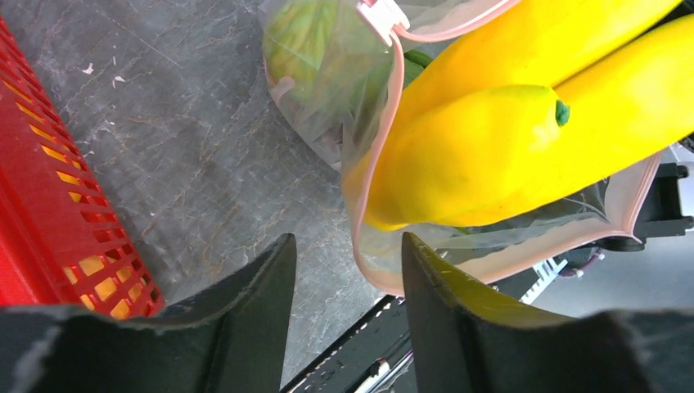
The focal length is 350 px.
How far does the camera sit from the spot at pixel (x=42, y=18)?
Approximately 31.1 cm.
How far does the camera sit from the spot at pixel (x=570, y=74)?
Approximately 11.2 cm.
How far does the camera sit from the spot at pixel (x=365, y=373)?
Approximately 37.6 cm.
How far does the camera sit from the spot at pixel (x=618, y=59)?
Approximately 10.8 cm.
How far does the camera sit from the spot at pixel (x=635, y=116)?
Approximately 10.8 cm.
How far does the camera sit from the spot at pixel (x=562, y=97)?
Approximately 11.2 cm.
